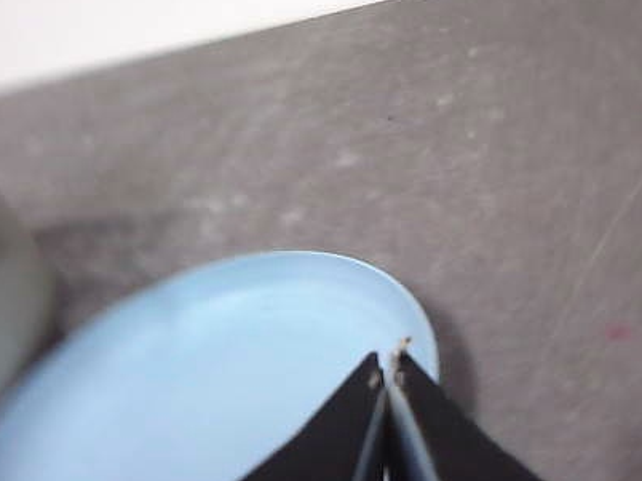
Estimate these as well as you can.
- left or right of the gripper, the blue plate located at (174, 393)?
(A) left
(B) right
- A
